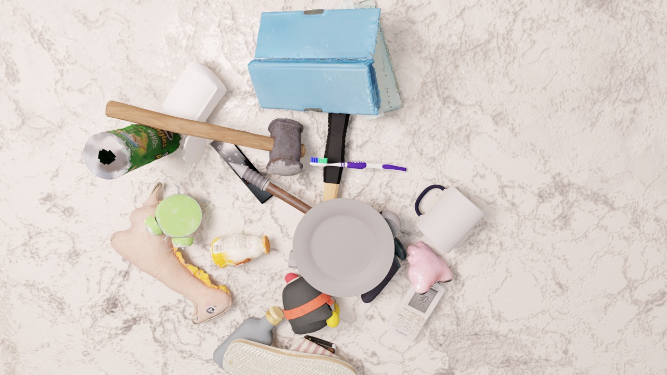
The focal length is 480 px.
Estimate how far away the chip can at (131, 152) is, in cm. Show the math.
Opposite edges: (92, 173), (178, 134)
Actual span parallel to the image plane ~ 15.7 cm
Span in the image = sqrt((178 - 92)**2 + (173 - 134)**2) = 94 px
Depth = focal length * actual span / span in the image = 480 * 15.7 / 94 = 80.2 cm
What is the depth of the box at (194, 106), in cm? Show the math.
Opposite edges: (214, 73), (183, 159)
Actual span parallel to the image plane ~ 16.2 cm
Span in the image = sqrt((214 - 183)**2 + (159 - 73)**2) = 91 px
Depth = focal length * actual span / span in the image = 480 * 16.2 / 91 = 85.5 cm
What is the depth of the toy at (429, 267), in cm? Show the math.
Opposite edges: (409, 245), (429, 288)
Actual span parallel to the image plane ~ 8.9 cm
Span in the image = sqrt((429 - 409)**2 + (288 - 245)**2) = 47 px
Depth = focal length * actual span / span in the image = 480 * 8.9 / 47 = 90.9 cm
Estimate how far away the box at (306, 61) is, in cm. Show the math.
Opposite edges: (247, 65), (373, 65)
Actual span parallel to the image plane ~ 20.7 cm
Span in the image = 373 - 247 = 126 px
Depth = focal length * actual span / span in the image = 480 * 20.7 / 126 = 78.9 cm
